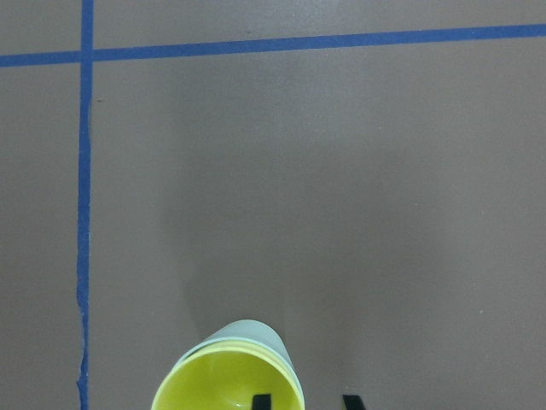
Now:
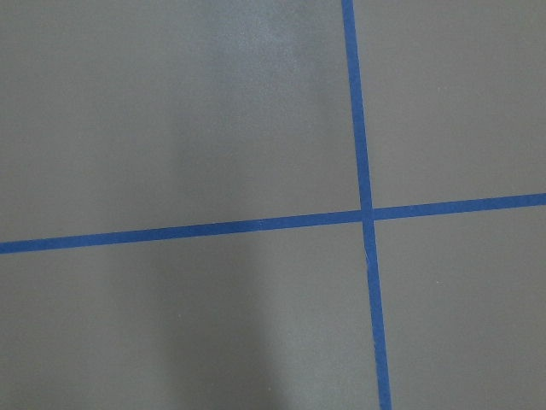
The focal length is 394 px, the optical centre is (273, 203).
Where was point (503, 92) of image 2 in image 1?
out of view
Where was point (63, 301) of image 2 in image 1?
[248, 108]
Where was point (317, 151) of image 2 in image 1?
out of view
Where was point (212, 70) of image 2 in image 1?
out of view
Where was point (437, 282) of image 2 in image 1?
out of view
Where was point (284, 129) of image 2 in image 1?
out of view
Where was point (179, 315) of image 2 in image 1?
[378, 128]
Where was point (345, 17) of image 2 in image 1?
out of view
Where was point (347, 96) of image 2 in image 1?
out of view
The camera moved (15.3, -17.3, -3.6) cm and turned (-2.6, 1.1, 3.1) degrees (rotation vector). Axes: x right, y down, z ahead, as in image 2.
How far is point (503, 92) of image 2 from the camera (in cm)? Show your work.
Match in image 1: out of view, so can't triangulate
Estimated depth ≈ 33.9 cm
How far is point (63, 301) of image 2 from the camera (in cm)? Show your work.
Match in image 1: (248, 108)
Lens distortion: small
Corrected for the turn = (248, 108) rotated by (2.6, -1.1, -3.1) degrees = (234, 90)
Shift in y = 90 - 301 = -211 px
Pixels from centre = 90 - 203 = -113 px
Depth = (focal length * move down - pixels from centre * move ahead) / shift = (394 * (-17.3) - (-113) * (-3.6)) / (-211) = (-6816.2 - 406.8) / (-211) = -7223 / (-211) = 34.2 cm
